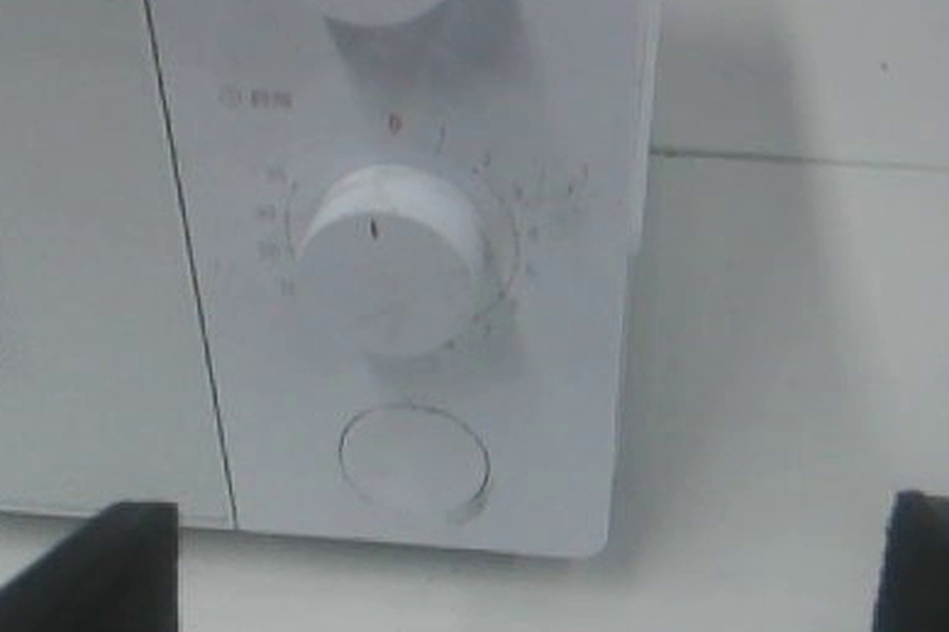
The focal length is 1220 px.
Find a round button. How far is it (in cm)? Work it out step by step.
Position in the image: (413, 457)
Endpoints: (339, 450), (489, 470)
Size in pixels = √((489 − 339)² + (470 − 450)²) = 151 px
Physical size ≈ 3.6 cm
Depth = focal length × physical size / size in pixels = 1220 × 3.6 / 151 = 29.1 cm
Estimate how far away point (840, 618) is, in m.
0.308
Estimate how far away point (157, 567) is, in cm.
11.1
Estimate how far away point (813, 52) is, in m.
0.601
